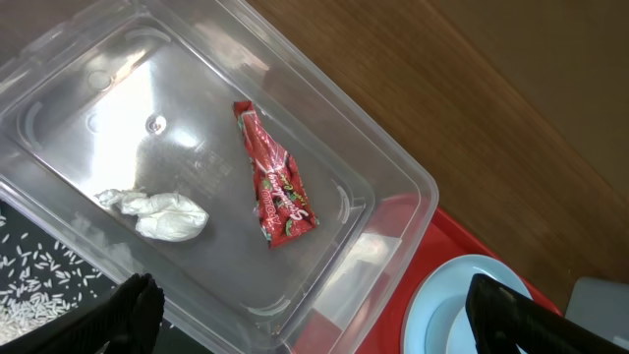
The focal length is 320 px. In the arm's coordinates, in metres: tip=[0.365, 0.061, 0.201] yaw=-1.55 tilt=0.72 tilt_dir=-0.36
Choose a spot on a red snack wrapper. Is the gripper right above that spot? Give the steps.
Red snack wrapper: at (287, 215)
Spot straight below the gripper: (241, 259)
Error right in the picture ≈ 0.038 m
Error up in the picture ≈ 0.039 m
Picture right, in the arm's axes = (cos(yaw), sin(yaw)) = (cos(-1.55), sin(-1.55)) = (0.021, -1.000)
Picture up, in the arm's axes = (-sin(yaw), cos(yaw)) = (1.000, 0.021)
Move = error right × picture right + error up × picture up = 0.038 × (0.021, -1.000) + 0.039 × (1.000, 0.021) = (0.040, -0.037) m
New position = tip + move = (0.365, 0.061) + (0.040, -0.037) = (0.405, 0.024) m
Length of the move = √(0.040² + (-0.037)²) = 0.054 m
Lined up (within 0.02 m)? 0.054 ≥ 0.02, so no
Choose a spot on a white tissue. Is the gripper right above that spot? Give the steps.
White tissue: at (171, 217)
Spot straight below the gripper: (241, 259)
Error right in the picture ≈ -0.059 m
Error up in the picture ≈ 0.032 m
Picture right, in the arm's axes = (cos(yaw), sin(yaw)) = (cos(-1.55), sin(-1.55)) = (0.021, -1.000)
Picture up, in the arm's axes = (-sin(yaw), cos(yaw)) = (1.000, 0.021)
Move = error right × picture right + error up × picture up = -0.059 × (0.021, -1.000) + 0.032 × (1.000, 0.021) = (0.031, 0.060) m
New position = tip + move = (0.365, 0.061) + (0.031, 0.060) = (0.396, 0.121) m
Length of the move = √(0.031² + 0.060²) = 0.068 m
Lined up (within 0.02 m)? 0.068 ≥ 0.02, so no
